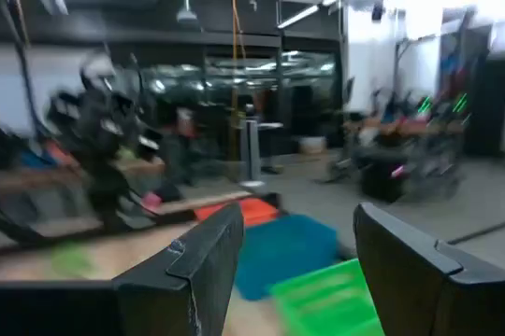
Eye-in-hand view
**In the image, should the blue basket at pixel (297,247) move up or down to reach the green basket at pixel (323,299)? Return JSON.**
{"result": "down"}

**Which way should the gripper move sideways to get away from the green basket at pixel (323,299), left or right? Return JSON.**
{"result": "left"}

